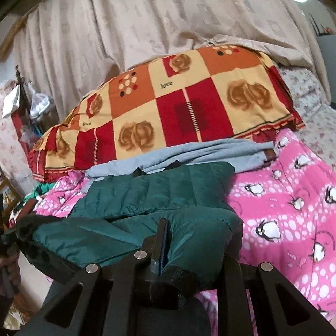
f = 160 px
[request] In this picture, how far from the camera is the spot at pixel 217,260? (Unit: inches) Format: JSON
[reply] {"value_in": 2.6}
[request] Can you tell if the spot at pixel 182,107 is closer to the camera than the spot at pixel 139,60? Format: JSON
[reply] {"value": true}
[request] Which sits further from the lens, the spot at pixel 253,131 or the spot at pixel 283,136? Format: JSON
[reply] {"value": "spot at pixel 253,131"}
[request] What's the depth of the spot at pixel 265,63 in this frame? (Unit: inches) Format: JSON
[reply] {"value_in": 18.6}
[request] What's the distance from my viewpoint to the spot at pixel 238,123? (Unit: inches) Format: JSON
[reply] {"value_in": 21.5}
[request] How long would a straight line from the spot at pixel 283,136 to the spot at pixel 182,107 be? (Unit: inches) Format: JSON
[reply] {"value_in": 16.2}
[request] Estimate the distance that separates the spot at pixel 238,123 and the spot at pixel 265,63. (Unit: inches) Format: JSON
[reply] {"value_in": 12.8}
